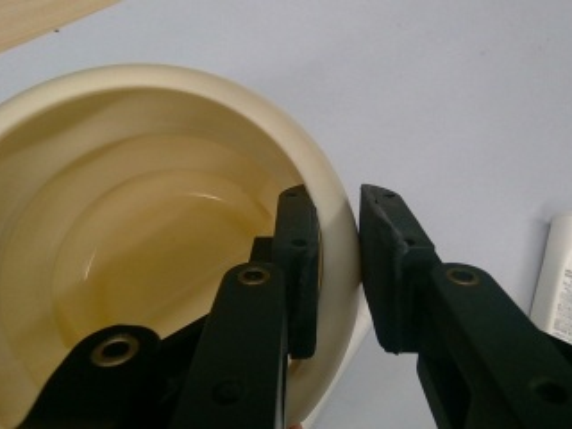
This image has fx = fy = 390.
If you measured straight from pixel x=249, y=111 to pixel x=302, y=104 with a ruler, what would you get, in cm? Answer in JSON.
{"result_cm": 13.6}
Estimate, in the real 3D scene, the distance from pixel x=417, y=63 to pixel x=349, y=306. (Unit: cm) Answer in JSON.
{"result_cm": 22.3}
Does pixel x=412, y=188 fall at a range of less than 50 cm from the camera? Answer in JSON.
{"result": true}
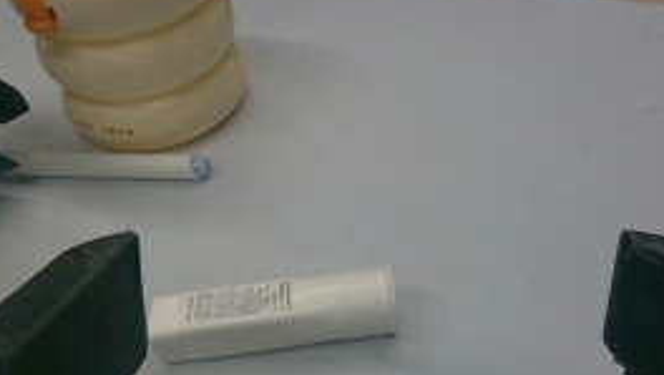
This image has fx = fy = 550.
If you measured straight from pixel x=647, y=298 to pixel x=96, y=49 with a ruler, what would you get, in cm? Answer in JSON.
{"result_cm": 24.0}
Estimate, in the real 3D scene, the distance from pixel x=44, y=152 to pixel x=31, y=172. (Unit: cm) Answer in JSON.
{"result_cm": 1.2}
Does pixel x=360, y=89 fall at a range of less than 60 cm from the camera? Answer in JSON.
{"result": true}
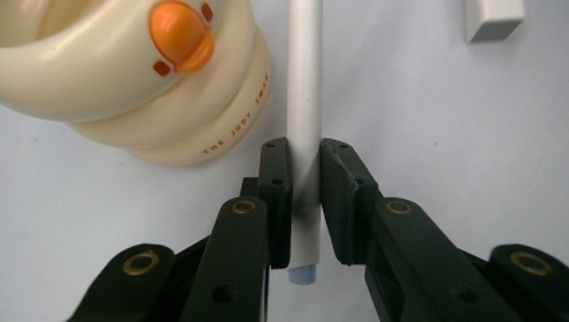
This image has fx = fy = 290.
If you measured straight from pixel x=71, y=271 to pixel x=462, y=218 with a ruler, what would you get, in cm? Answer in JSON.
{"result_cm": 21.3}
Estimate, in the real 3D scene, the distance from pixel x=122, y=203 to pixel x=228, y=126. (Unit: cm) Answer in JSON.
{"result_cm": 8.6}
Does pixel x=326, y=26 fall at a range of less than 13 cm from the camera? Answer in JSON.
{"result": false}
